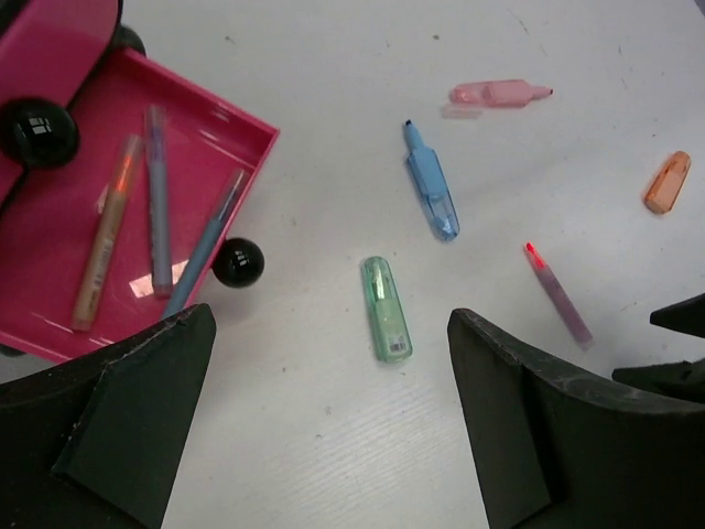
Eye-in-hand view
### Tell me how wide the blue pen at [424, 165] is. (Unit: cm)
About 2.6 centimetres across.

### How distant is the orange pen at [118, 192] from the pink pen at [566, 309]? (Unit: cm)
Straight line: 37.4 centimetres.

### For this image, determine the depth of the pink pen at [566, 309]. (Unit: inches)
Depth: 15.5 inches.

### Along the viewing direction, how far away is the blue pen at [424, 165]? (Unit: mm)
Maybe 382 millimetres.

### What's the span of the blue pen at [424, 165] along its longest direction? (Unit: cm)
Roughly 11.6 centimetres at its longest.

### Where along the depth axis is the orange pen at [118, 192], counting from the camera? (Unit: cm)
Approximately 25.2 centimetres.

